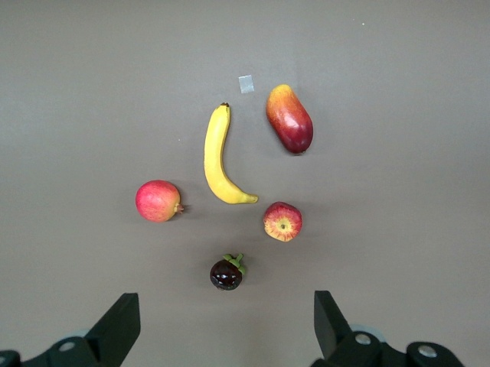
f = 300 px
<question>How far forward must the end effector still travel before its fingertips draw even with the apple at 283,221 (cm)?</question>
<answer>35.0 centimeters</answer>
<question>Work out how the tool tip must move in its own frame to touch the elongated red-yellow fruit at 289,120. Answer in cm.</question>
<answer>right by 8.0 centimeters / up by 14.3 centimeters / forward by 34.0 centimeters</answer>
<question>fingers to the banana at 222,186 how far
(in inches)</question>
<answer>14.9 inches</answer>
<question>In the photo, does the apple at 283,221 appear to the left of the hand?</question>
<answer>no</answer>
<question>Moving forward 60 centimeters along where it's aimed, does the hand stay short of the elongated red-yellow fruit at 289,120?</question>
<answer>no</answer>
